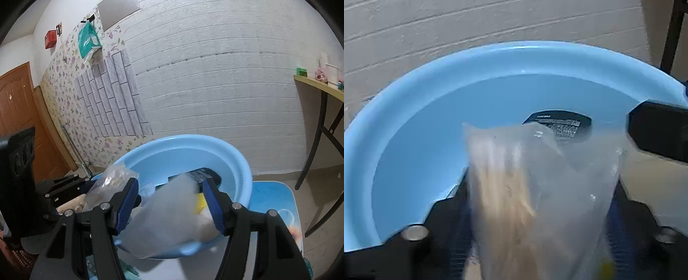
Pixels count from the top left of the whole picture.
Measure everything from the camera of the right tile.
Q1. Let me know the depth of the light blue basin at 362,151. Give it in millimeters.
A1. 193 millimeters

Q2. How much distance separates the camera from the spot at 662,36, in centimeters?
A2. 94.2 centimeters

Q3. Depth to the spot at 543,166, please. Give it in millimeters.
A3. 108 millimeters

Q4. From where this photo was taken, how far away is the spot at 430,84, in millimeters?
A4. 249 millimeters

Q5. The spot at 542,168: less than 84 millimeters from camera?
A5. nope

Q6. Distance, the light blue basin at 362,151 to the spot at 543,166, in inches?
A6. 5.6 inches

